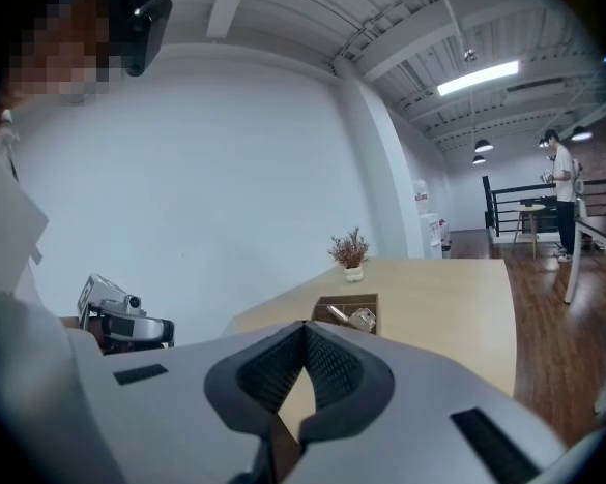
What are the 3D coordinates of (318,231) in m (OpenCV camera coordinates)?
(0.099, -0.070, 0.989)

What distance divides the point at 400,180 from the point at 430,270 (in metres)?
0.83

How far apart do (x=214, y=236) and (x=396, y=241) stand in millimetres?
1288

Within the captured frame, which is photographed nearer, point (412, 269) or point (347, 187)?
point (412, 269)

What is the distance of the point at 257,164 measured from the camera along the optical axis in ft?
2.66

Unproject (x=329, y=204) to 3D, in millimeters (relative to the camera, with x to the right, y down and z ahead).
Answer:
(183, -260, 1040)

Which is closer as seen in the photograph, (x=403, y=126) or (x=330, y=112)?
(x=330, y=112)

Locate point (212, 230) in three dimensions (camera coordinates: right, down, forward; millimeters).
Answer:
(-431, -57, 695)

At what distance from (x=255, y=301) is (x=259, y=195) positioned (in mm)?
563

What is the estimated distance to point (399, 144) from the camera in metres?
1.10

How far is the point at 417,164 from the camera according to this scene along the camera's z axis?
1.75 m

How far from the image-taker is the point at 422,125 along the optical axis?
1764 mm

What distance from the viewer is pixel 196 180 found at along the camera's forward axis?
65.8 centimetres

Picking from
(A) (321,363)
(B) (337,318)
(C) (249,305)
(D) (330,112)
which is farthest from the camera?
(D) (330,112)

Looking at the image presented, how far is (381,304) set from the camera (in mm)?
519

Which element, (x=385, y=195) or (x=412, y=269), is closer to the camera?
(x=412, y=269)

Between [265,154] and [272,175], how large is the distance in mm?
136

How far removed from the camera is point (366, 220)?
1.21m

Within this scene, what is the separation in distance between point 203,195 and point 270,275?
530 mm

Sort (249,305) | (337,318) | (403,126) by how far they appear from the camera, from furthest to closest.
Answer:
1. (403,126)
2. (249,305)
3. (337,318)

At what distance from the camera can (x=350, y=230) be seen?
112.1 centimetres

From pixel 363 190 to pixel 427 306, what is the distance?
3.354 ft

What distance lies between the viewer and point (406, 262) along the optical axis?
763 mm
